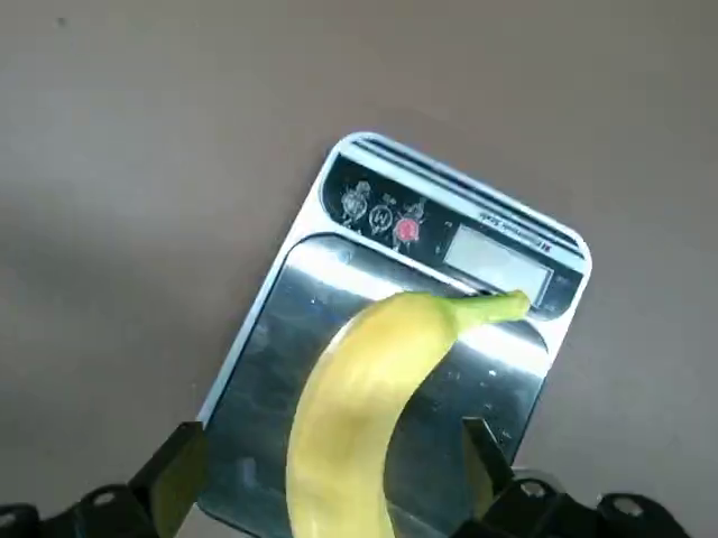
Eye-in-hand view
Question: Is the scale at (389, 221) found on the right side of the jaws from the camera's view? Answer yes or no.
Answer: yes

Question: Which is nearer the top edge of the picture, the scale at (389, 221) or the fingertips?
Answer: the scale at (389, 221)

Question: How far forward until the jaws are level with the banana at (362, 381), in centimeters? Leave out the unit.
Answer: 1.4

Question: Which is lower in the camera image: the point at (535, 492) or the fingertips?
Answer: the point at (535, 492)

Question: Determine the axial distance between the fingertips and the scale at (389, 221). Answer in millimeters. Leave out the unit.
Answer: 65

